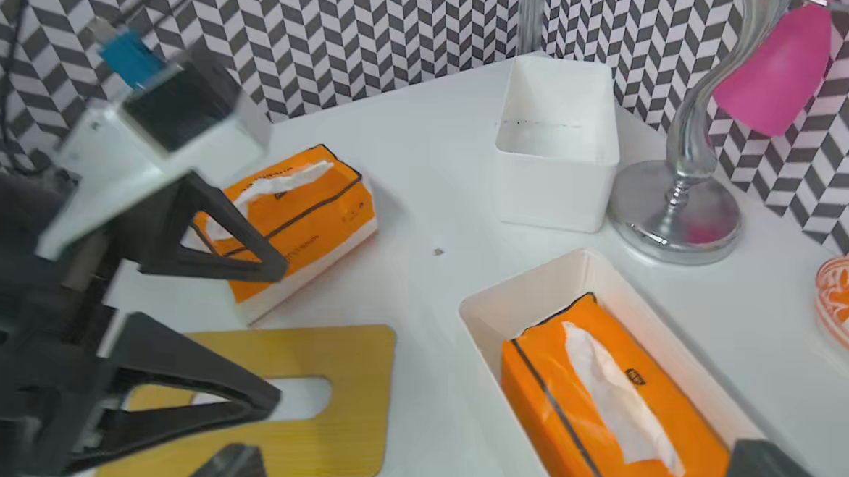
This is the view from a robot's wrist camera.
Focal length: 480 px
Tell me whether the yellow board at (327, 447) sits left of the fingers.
Yes
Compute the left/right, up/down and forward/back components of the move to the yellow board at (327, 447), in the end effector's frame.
Left 0.105 m; down 0.249 m; forward 0.181 m
